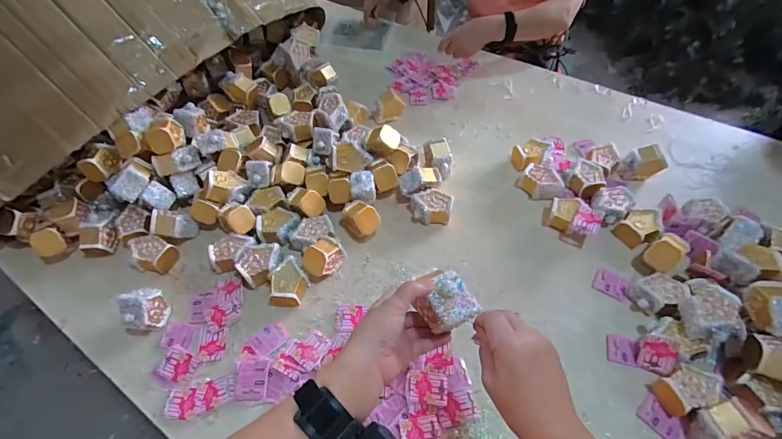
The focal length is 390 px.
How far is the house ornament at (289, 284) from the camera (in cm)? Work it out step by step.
Endpoints: (289, 255), (289, 307)
Real size: about 9.4 cm
Size in the image = 307 - 255 = 52 px
Depth = focal length * real size / size in the image = 390 * 9.4 / 52 = 70.5 cm
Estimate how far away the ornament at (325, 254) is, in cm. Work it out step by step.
Endpoints: (302, 256), (344, 256)
Real size: about 7.9 cm
Size in the image = 344 - 302 = 42 px
Depth = focal length * real size / size in the image = 390 * 7.9 / 42 = 73.4 cm
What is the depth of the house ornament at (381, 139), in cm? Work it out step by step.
Endpoints: (366, 141), (400, 140)
Real size: about 7.5 cm
Size in the image = sqrt((400 - 366)^2 + (141 - 140)^2) = 34 px
Depth = focal length * real size / size in the image = 390 * 7.5 / 34 = 86.0 cm
